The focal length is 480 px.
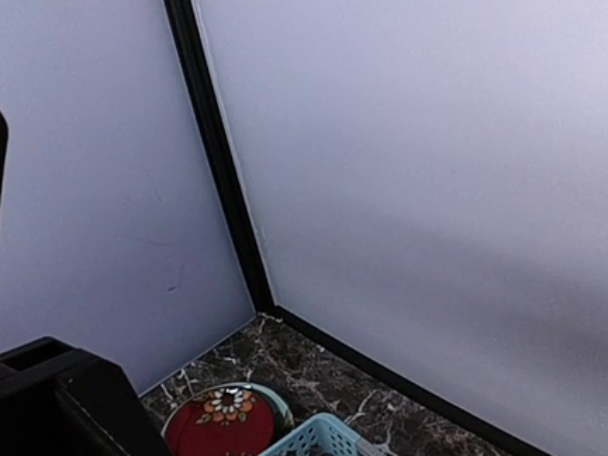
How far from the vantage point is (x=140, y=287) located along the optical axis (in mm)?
742

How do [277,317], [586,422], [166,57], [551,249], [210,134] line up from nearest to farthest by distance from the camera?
[551,249] < [586,422] < [166,57] < [210,134] < [277,317]

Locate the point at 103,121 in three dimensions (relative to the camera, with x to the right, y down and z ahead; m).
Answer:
(-0.286, -0.152, 0.637)

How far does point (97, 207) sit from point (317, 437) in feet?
1.45

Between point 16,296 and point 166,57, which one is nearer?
point 16,296

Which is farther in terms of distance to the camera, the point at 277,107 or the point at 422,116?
the point at 277,107

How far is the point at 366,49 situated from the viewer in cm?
46.5

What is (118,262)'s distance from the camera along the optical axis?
708 mm

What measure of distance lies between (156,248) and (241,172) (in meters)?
0.18

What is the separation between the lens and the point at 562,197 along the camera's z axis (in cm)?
37.7

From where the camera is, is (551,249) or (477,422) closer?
(551,249)

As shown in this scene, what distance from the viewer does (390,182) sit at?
1.744 ft

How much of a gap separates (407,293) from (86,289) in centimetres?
46.9

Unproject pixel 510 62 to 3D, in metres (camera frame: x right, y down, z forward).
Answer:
(0.170, -0.136, 0.357)

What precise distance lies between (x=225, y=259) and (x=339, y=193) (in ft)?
1.04

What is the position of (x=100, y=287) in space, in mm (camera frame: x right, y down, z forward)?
(-313, 92, 695)

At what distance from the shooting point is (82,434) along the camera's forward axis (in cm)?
10.2

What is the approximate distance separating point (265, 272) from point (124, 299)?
264 mm

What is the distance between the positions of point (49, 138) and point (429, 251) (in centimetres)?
51.4

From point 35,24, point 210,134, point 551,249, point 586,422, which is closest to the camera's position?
point 551,249

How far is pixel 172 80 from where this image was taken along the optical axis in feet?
2.27

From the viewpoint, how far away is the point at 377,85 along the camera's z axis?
1.569ft

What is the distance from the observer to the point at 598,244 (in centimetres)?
36.6
